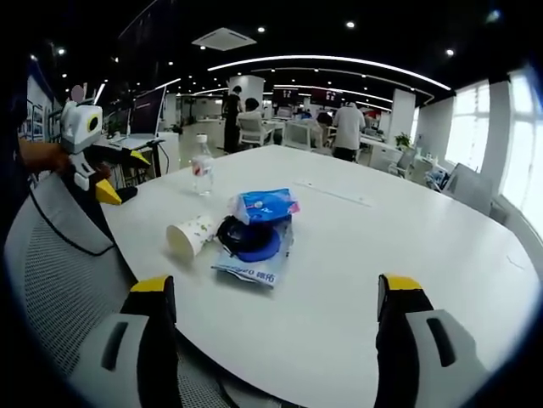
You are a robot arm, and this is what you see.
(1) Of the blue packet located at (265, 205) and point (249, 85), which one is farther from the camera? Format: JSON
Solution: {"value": "point (249, 85)"}
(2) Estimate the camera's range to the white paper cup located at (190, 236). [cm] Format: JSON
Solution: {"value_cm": 26.9}
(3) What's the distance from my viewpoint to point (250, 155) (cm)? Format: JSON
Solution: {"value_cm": 97.7}
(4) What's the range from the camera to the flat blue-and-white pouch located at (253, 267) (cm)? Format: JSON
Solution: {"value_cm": 28.2}
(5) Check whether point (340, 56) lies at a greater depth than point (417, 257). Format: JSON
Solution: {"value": true}
